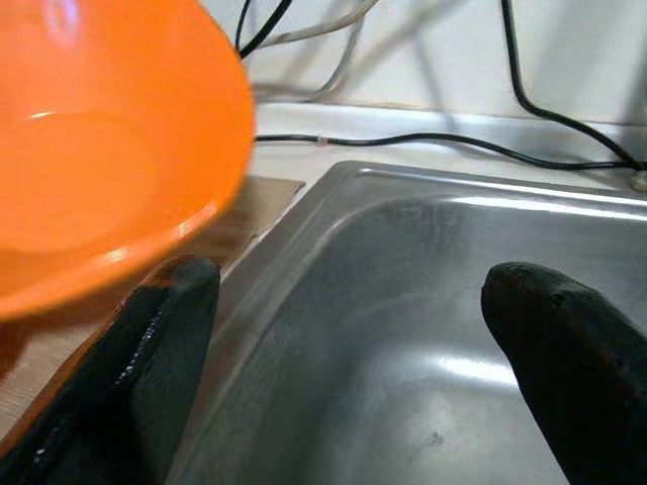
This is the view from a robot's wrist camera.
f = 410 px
Is the spot at (296, 33) out past 20 cm from the camera? (yes/no)
yes
Estimate the real-world distance between the spot at (296, 33) and the bowl at (92, 173). Report lengths in centimeters. Tell me briefly.
About 23 cm.
What distance separates the spot at (560, 337) from the camera (centimeters)? Tell me briefly.
Its depth is about 7 cm.
How far into the scene is the spot at (274, 174), counting from the camera (centimeters)? Tell me briefly.
Estimated at 35 cm.
Estimate depth: the bowl at (92, 173). Report lengths in centimeters. Tell me briefly.
I'd estimate 21 cm.
